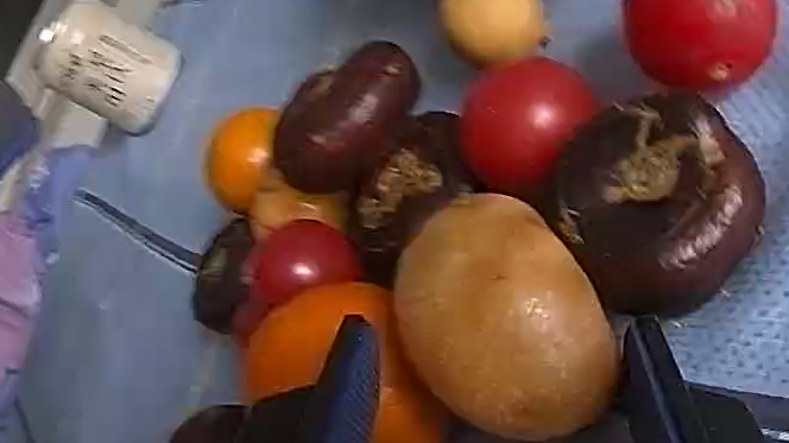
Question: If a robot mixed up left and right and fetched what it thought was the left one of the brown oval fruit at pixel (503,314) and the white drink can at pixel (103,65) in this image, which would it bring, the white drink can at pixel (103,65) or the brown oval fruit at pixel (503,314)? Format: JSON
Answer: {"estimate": "the brown oval fruit"}

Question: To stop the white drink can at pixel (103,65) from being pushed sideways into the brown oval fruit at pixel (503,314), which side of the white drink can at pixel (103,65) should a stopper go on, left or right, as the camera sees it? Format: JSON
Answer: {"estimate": "right"}

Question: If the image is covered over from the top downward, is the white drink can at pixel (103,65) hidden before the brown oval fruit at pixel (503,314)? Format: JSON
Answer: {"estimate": "yes"}

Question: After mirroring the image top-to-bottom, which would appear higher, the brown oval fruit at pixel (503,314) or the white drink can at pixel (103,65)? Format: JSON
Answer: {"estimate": "the brown oval fruit"}

